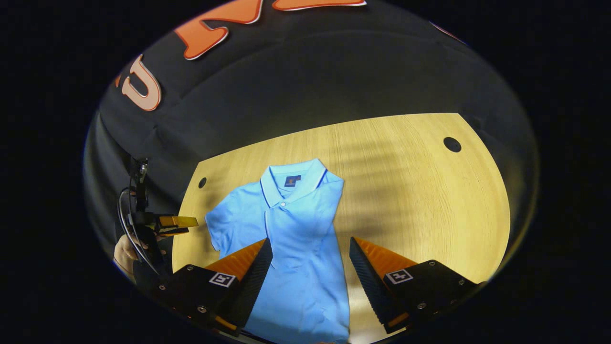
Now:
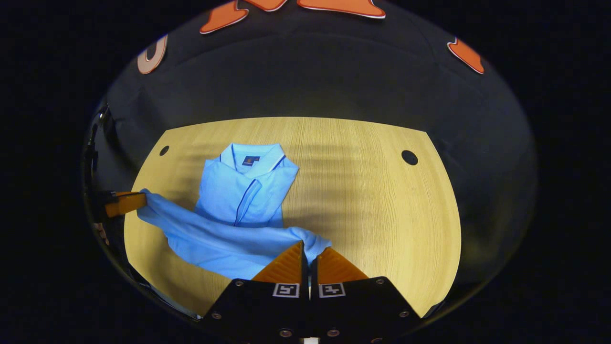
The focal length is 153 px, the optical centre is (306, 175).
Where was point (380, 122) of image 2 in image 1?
[411, 112]
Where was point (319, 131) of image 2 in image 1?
[354, 135]
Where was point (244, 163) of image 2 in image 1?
[286, 185]
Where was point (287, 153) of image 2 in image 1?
[328, 166]
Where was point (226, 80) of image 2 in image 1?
[242, 104]
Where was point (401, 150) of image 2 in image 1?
[442, 139]
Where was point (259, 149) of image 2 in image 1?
[298, 167]
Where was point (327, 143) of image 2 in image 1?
[366, 146]
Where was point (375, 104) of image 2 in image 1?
[401, 94]
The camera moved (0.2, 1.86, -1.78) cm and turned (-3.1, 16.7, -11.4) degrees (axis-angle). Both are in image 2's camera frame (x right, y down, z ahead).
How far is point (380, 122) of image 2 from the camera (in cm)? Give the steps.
Same point in image 1: (411, 112)
Lens distortion: too large to triangulate
Depth ≈ 43.5 cm
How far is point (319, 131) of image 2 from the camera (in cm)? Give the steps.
Same point in image 1: (354, 135)
Lens distortion: too large to triangulate
Depth ≈ 41.9 cm
